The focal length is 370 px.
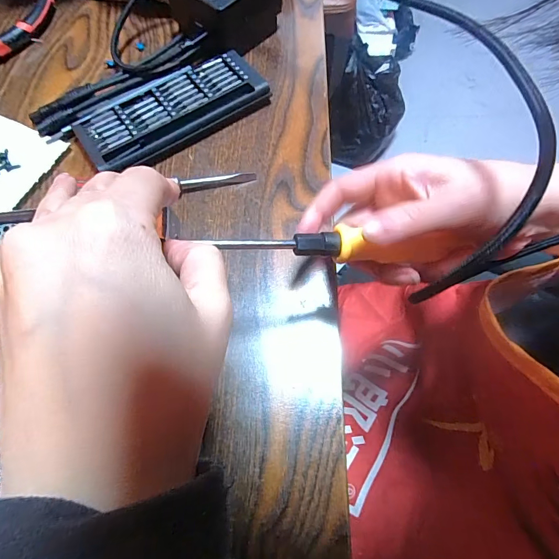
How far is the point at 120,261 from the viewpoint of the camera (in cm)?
10.2

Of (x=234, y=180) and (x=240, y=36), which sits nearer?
(x=234, y=180)

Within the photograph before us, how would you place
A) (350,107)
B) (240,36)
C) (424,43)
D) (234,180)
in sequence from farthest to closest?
1. (424,43)
2. (350,107)
3. (240,36)
4. (234,180)

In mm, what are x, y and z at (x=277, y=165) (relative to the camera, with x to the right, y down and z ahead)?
(-2, -91, 300)

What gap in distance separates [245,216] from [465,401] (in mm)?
217

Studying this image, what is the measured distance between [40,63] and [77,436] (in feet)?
1.30

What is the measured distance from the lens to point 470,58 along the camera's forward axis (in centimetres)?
134.6

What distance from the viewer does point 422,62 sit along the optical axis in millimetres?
1383

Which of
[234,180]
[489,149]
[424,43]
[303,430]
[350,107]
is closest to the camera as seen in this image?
[303,430]

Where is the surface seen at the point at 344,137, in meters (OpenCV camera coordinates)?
(0.194, -0.422, 1.125)

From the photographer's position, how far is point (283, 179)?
0.29m

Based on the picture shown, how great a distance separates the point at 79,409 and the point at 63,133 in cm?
29.4

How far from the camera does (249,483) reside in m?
0.21

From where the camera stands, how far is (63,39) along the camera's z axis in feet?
1.19

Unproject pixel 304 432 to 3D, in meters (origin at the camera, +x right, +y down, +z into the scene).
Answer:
(0.015, 0.090, 0.219)

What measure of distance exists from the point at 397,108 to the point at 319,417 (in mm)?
1100

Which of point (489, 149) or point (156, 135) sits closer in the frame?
point (156, 135)

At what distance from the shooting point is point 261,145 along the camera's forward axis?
310 millimetres

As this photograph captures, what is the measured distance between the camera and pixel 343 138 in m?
1.13

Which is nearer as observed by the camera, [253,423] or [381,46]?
[253,423]

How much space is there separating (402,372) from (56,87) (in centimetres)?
41.7

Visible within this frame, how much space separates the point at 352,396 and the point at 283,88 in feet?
0.93

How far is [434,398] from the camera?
30.3cm
